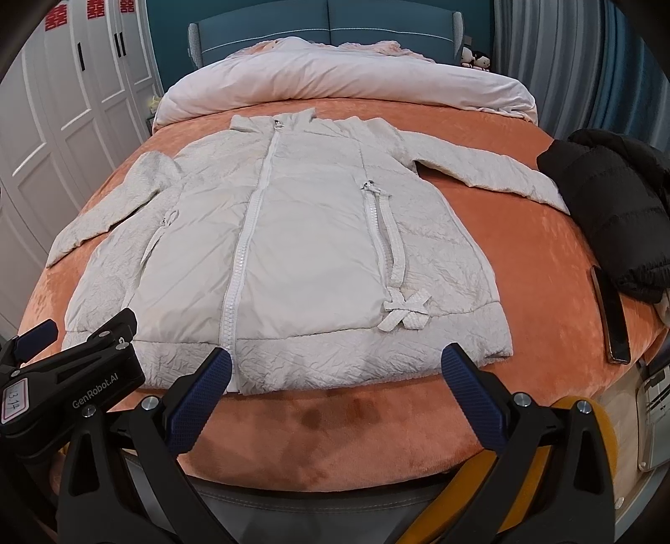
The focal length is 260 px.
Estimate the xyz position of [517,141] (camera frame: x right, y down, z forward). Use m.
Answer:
(0.574, -0.414, 0.582)

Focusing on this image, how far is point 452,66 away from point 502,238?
905 mm

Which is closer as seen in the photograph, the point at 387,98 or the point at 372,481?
the point at 372,481

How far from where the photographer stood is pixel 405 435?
17.8 centimetres

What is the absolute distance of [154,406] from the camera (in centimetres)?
6.1

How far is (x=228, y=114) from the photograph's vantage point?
2.567 feet

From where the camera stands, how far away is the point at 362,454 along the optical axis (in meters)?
0.170

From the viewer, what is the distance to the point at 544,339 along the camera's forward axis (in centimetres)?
21.1

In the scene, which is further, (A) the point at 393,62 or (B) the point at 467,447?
(A) the point at 393,62

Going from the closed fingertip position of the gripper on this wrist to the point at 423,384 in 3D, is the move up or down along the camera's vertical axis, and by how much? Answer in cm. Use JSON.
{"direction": "down", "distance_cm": 6.3}

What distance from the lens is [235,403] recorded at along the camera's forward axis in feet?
0.650

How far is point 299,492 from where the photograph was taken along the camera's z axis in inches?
5.95

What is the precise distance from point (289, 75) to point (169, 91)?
0.595m

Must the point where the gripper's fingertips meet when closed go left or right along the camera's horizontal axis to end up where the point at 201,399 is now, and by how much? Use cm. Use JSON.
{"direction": "left", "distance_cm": 5.1}

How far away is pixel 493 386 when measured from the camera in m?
0.073

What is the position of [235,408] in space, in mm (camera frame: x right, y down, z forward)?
(-89, 121, 195)

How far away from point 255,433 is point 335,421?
0.229ft

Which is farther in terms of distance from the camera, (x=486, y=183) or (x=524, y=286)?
(x=486, y=183)

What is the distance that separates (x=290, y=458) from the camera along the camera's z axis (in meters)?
0.169

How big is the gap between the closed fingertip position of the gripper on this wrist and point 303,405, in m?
0.107

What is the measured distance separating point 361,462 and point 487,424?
5.77 inches

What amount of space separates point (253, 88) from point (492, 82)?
0.978 meters

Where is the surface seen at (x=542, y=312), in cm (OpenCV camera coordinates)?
(24.8, 4.8, 23.2)

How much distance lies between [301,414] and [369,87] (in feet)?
3.147

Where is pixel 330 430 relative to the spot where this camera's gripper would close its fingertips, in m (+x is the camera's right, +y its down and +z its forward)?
(-0.005, 0.094, 0.056)

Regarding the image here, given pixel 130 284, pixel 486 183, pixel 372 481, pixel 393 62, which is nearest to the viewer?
pixel 372 481

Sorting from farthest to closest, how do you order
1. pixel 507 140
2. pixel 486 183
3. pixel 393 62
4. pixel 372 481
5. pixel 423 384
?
pixel 393 62 > pixel 507 140 > pixel 486 183 > pixel 423 384 > pixel 372 481
